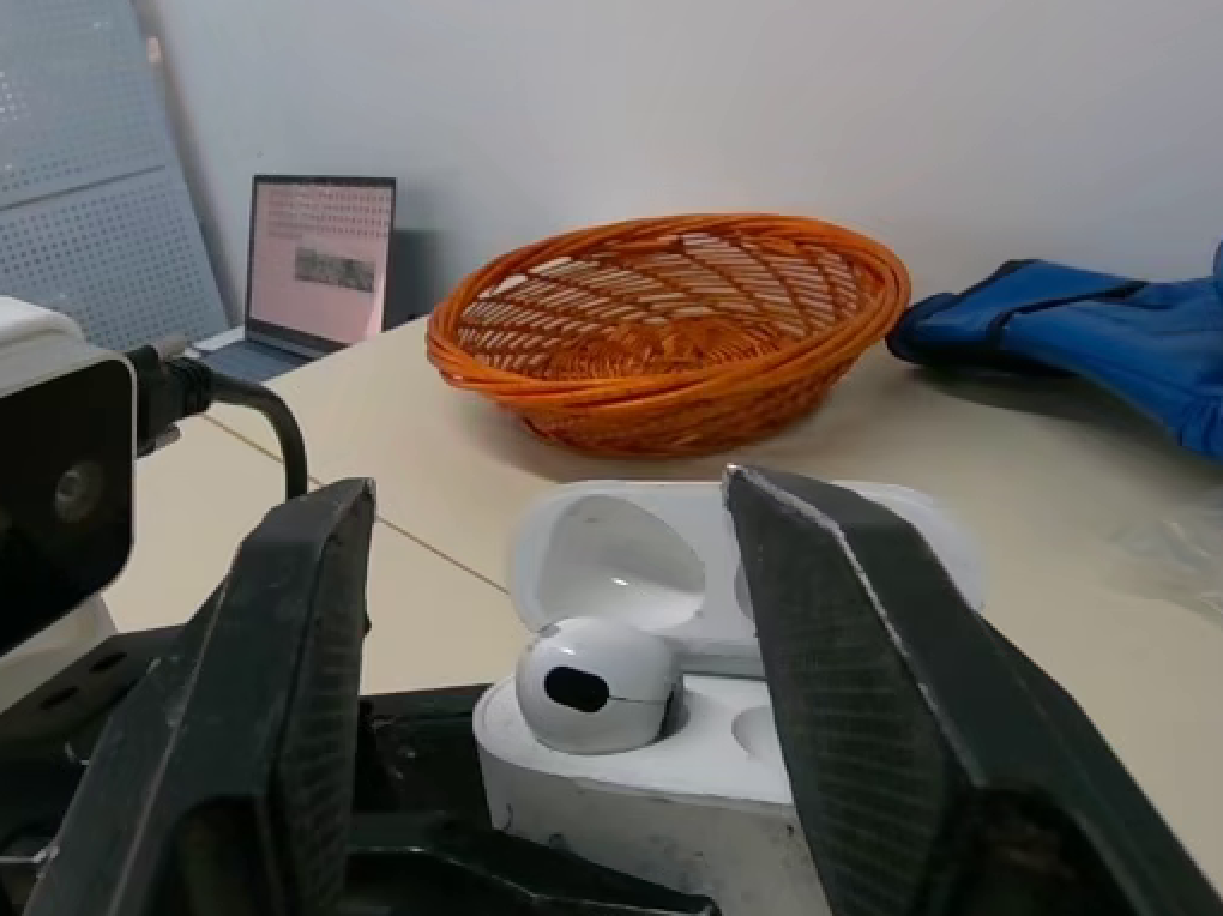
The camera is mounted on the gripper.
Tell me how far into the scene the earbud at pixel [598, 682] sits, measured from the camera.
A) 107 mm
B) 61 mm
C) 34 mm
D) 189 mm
A)
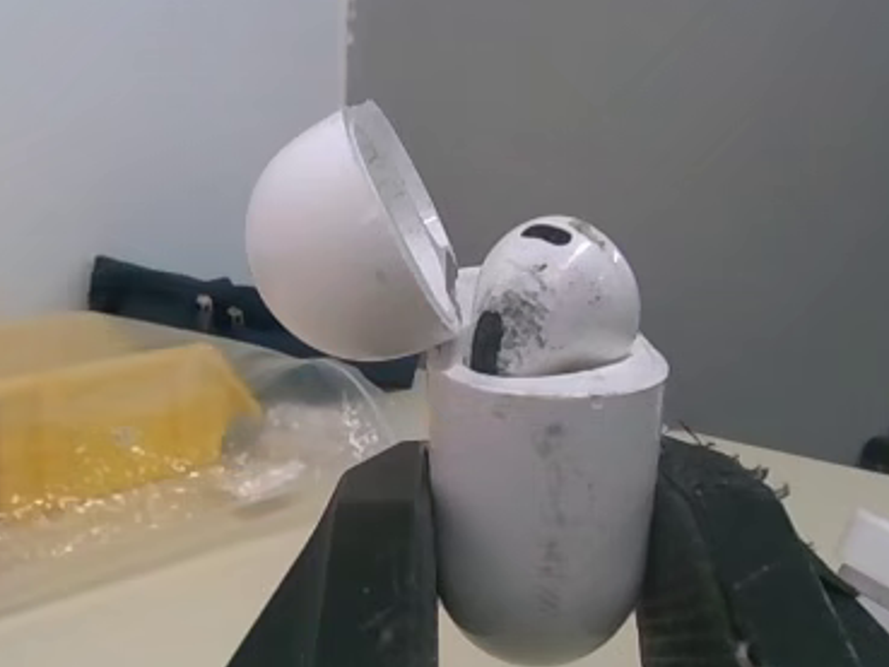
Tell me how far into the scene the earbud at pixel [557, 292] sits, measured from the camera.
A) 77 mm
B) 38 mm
A)
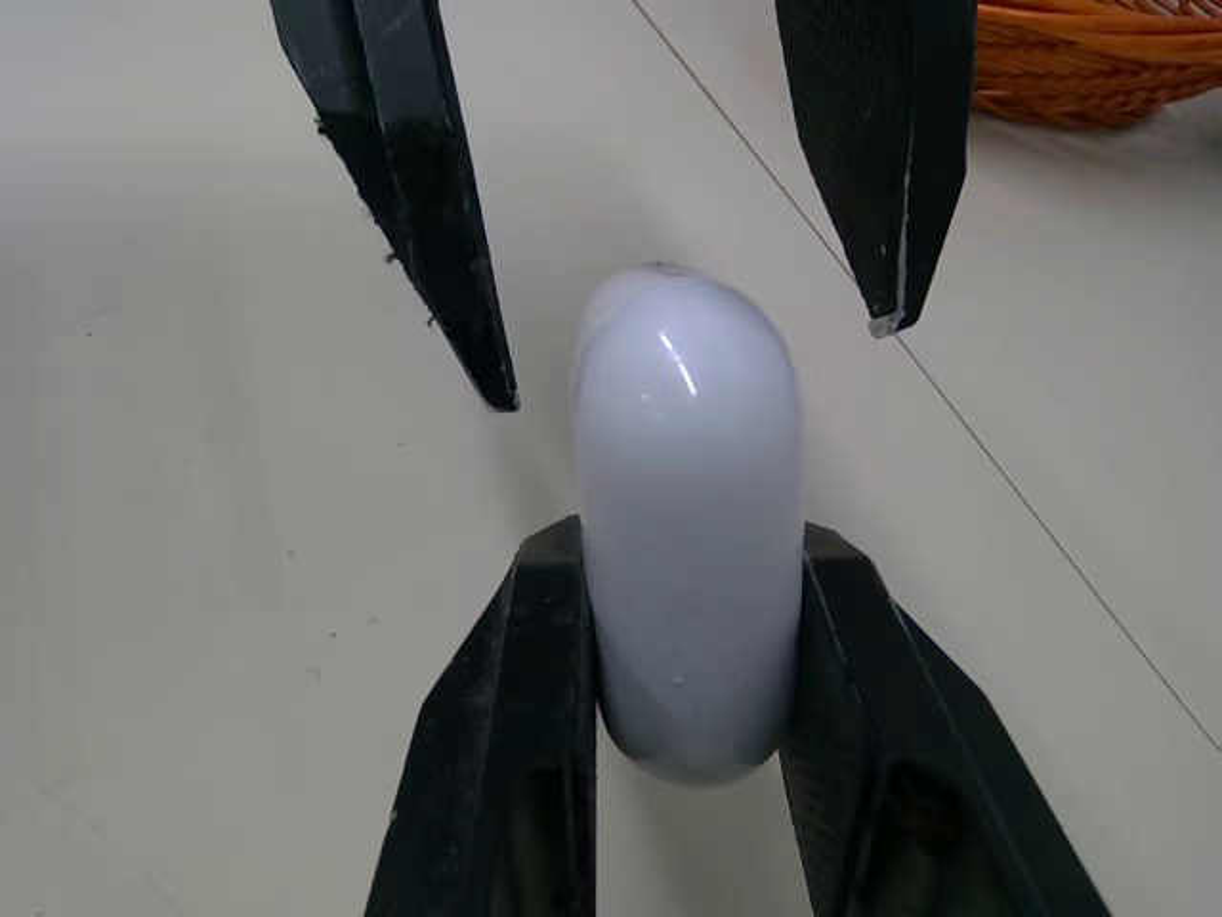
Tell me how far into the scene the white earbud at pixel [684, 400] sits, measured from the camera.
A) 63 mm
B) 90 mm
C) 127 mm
A)
